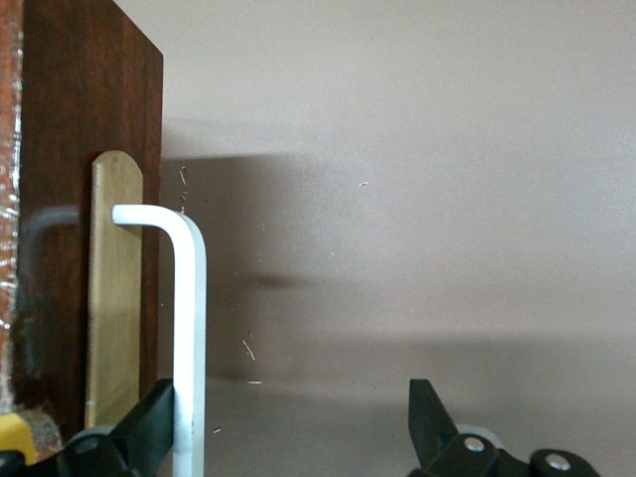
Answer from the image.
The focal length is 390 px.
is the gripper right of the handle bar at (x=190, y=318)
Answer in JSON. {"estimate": true}
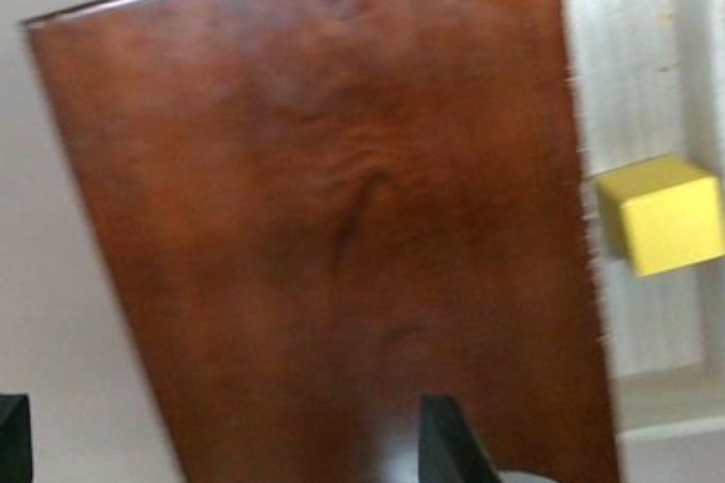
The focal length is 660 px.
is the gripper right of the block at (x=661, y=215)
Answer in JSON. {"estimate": false}
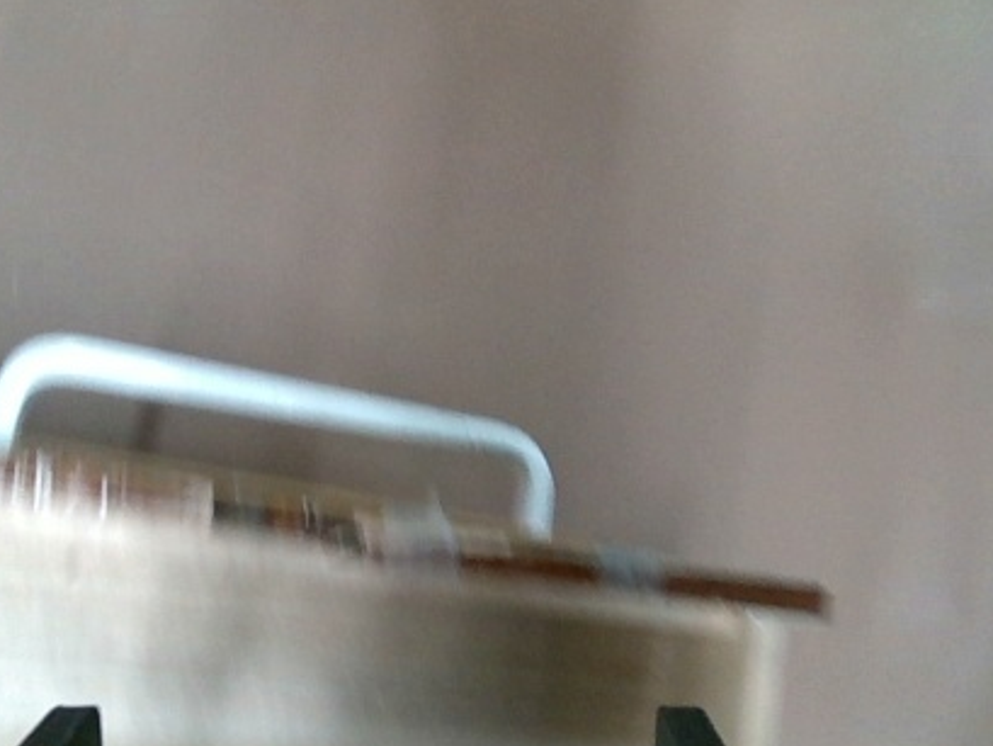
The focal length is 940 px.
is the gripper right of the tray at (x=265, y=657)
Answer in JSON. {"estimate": true}
